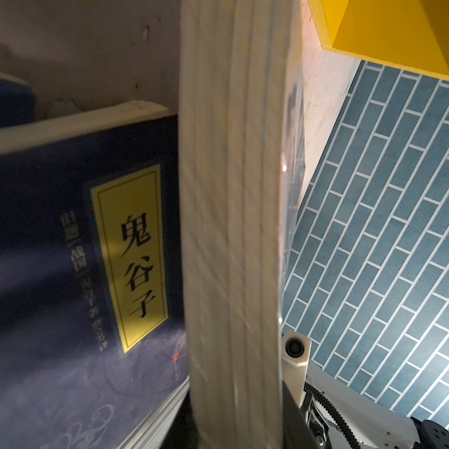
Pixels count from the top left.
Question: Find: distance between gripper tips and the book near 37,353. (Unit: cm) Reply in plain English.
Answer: Right now, the book near 37,353 is 7.0 cm from the gripper tips.

